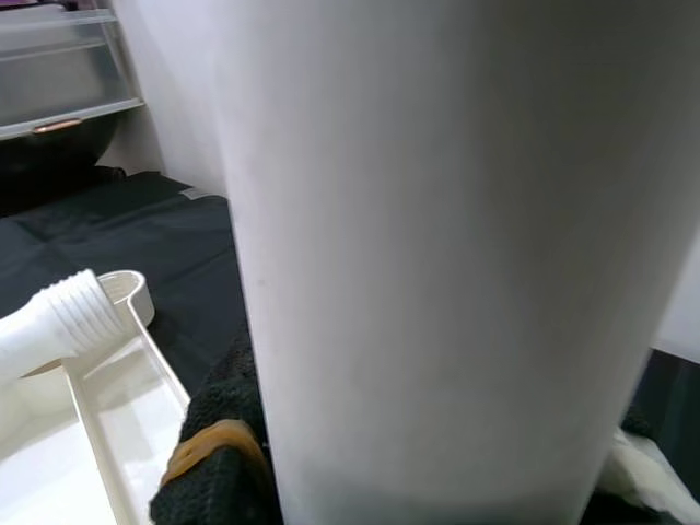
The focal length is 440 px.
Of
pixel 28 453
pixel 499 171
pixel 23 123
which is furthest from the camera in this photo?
pixel 23 123

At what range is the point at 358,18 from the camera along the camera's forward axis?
3.7 cm

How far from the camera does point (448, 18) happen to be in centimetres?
3.6

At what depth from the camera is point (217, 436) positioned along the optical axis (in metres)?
0.06

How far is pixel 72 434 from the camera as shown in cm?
22.8

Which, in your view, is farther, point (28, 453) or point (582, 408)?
point (28, 453)

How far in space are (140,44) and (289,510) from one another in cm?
73.1

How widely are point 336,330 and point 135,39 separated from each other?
0.74 meters

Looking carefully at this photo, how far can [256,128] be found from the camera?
46 mm

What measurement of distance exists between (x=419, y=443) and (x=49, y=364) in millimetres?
265

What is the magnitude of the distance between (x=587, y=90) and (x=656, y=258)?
2.2cm

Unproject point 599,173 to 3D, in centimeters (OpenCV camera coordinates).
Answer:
(2.3, -0.8, 4.0)

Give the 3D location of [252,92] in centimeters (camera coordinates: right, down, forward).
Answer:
(-1.0, -1.6, 4.4)

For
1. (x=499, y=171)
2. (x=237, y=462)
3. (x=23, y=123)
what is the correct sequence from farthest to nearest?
(x=23, y=123) → (x=237, y=462) → (x=499, y=171)

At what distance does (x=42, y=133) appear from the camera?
0.59m

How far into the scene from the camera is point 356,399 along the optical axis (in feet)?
0.17

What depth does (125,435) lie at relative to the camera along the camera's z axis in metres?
0.22

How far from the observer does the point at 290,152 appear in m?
0.04

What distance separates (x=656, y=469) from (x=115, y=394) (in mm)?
256

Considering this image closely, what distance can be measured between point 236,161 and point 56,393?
25.5 cm

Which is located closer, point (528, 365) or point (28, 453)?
point (528, 365)

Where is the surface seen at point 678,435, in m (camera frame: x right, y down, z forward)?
(0.166, 0.091, 0.222)

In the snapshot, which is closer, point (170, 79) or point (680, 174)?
point (680, 174)
